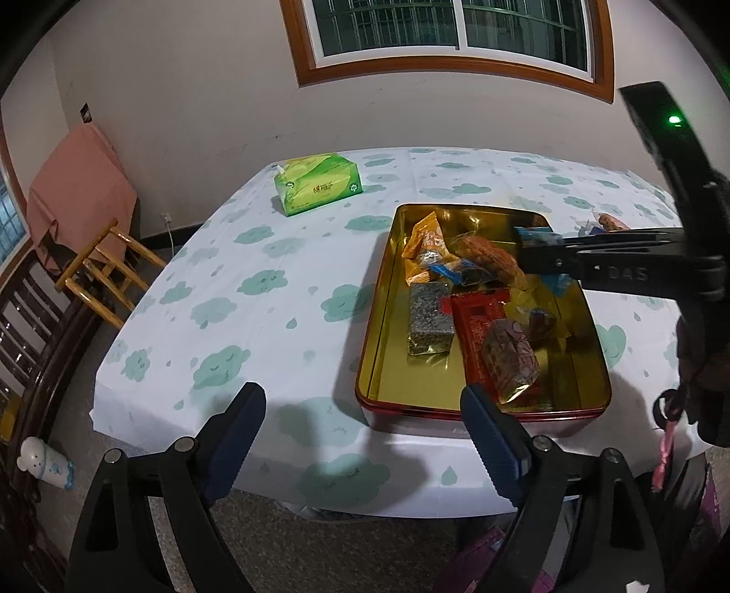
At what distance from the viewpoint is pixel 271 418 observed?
20.9 cm

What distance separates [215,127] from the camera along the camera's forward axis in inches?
46.39

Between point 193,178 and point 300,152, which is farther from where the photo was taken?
point 193,178

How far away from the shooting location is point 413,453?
6.94 inches

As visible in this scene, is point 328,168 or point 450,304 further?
point 328,168

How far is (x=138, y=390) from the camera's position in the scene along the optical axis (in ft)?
0.790

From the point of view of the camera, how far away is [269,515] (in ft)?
2.089

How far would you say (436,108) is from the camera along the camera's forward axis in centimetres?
100.2

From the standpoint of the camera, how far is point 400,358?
230mm

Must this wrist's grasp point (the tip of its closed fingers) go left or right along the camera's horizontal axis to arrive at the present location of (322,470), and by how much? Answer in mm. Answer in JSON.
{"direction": "left", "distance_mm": 29}

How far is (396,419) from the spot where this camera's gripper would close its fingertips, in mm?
51

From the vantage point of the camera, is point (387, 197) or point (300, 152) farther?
point (300, 152)

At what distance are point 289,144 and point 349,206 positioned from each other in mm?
1131

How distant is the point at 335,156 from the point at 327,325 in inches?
12.65

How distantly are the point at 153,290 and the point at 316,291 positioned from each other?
0.993 feet

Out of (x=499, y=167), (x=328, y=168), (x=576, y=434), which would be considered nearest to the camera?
(x=576, y=434)

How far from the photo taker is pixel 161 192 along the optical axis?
5.020 feet

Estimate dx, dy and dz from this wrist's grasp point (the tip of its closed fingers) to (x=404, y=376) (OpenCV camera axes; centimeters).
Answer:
(3.3, 1.8, 8.9)

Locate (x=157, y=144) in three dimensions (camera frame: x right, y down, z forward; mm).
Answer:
(-1363, -1092, 1238)

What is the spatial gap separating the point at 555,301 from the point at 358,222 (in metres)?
0.278

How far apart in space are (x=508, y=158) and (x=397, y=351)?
0.580m

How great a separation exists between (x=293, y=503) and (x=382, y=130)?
4.553 feet

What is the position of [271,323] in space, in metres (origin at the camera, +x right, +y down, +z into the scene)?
(-0.095, 0.014, 0.280)

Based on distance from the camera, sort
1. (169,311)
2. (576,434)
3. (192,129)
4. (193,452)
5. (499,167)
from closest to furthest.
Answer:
(193,452) → (576,434) → (169,311) → (499,167) → (192,129)

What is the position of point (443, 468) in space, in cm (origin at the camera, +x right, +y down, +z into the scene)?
(5.5, 10.9, 16.5)

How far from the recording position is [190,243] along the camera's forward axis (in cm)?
45.2

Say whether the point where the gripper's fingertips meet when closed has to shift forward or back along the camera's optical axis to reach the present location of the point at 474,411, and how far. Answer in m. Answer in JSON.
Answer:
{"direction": "back", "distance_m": 0.037}
